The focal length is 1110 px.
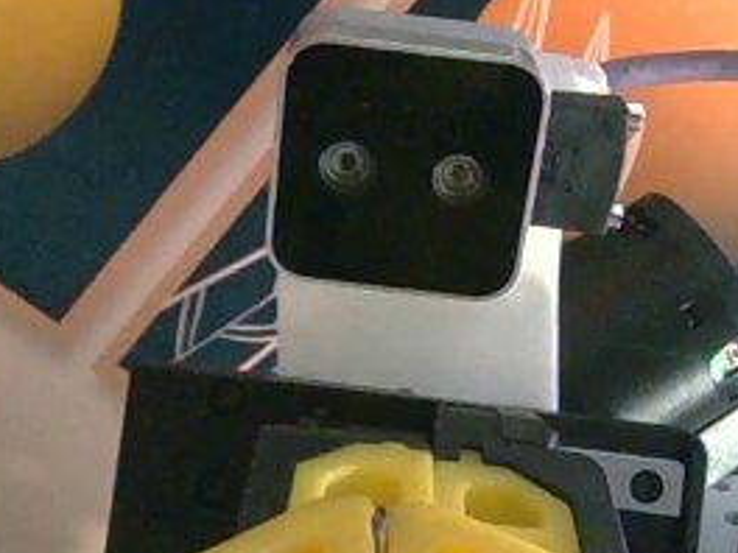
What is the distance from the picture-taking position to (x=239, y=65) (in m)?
0.614

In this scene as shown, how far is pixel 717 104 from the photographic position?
0.664 metres

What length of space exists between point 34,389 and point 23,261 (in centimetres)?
7.8

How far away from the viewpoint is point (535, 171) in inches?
6.86

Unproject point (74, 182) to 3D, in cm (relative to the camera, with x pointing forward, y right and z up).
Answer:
(62.2, -16.7, 5.4)

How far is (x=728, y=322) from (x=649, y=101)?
0.419 metres

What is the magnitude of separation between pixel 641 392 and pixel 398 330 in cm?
9.2

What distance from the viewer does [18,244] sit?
0.629m

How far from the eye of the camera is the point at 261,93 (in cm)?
62.2

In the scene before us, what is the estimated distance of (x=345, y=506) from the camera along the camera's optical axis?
0.090 m

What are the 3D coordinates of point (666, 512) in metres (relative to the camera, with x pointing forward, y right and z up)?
(0.199, 0.052, -0.041)

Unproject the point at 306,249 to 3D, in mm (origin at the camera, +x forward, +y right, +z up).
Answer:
(180, -10, 5)

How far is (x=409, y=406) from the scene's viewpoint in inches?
7.25

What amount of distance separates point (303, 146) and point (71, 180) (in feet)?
1.565

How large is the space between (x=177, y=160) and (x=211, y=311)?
0.307 feet

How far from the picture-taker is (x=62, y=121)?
61.0 centimetres

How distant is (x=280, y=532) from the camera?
8.6 centimetres
